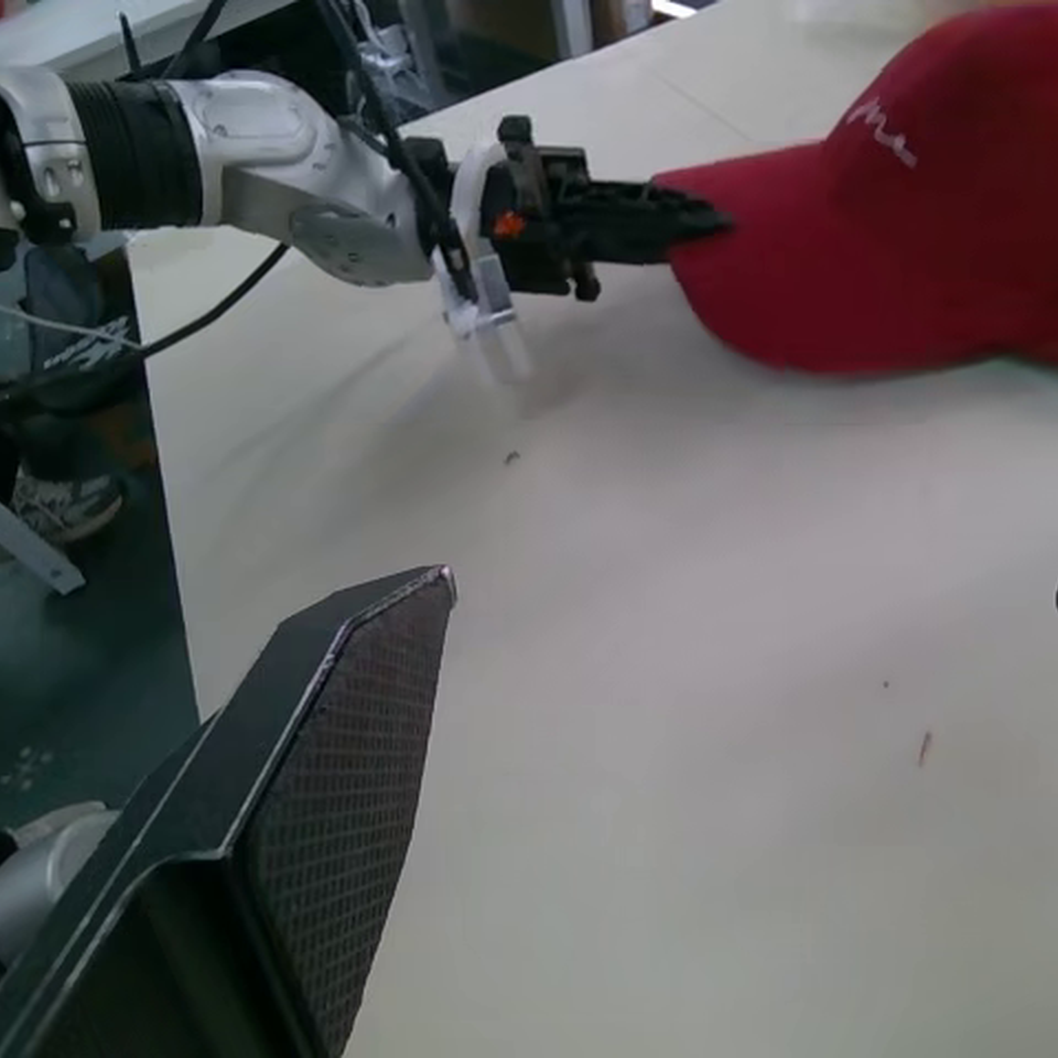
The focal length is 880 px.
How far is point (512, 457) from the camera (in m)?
0.40
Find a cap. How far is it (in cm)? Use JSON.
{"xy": [1032, 192], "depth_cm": 35.2}
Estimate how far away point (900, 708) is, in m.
0.28
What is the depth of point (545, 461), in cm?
39.5
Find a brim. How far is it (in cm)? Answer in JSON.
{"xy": [803, 287], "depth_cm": 38.9}
